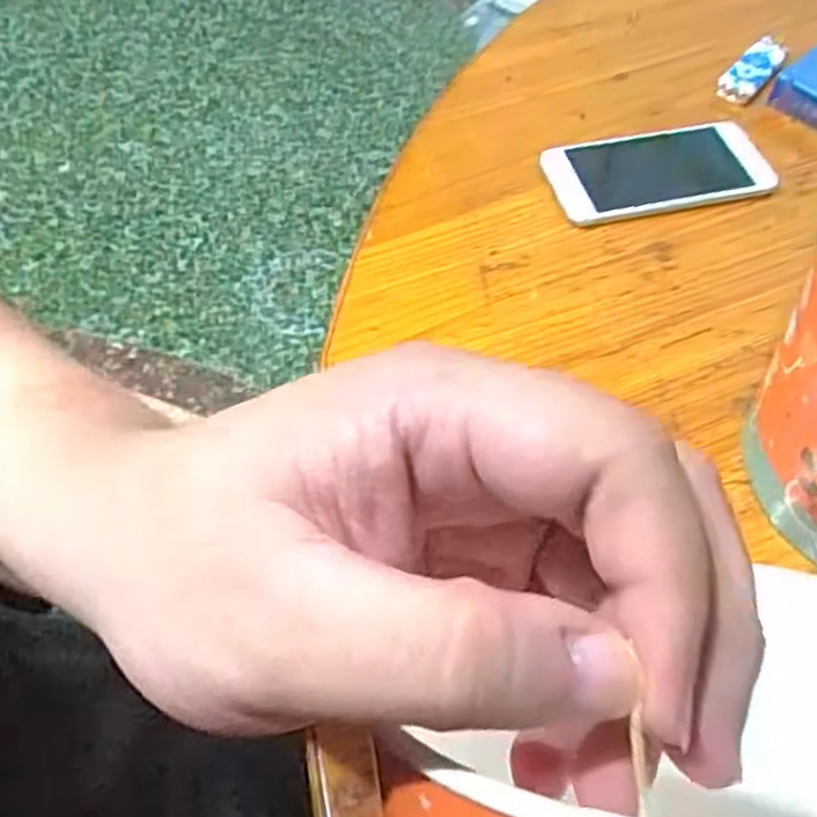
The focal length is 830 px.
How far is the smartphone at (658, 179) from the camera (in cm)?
50.6
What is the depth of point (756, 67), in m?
0.555
